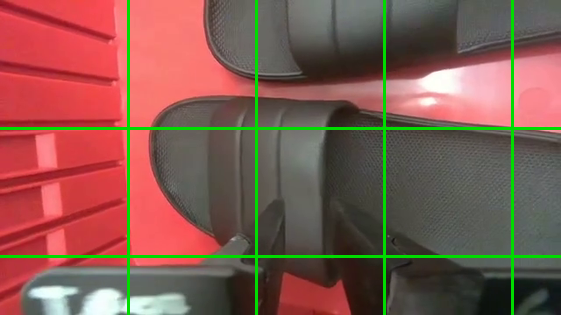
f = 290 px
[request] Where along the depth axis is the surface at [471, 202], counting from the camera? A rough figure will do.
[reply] Relative to the camera, the surface at [471, 202] sits at a depth of 151 mm.
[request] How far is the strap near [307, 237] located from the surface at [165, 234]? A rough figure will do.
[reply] The real-world distance between the strap near [307, 237] and the surface at [165, 234] is approximately 145 mm.
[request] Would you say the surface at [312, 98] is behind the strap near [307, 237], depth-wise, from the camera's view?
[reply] yes
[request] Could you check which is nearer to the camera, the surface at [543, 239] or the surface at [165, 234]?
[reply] Of the surface at [543, 239] and the surface at [165, 234], the one in front from the camera's view is the surface at [543, 239].
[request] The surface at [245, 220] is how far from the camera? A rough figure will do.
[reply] The camera sees the surface at [245, 220] at a depth of 162 mm.
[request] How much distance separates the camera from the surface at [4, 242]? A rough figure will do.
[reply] The z-distance from the camera to the surface at [4, 242] is 162 mm.
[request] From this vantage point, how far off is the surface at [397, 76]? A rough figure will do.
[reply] The distance between the lens and the surface at [397, 76] is 174 mm.
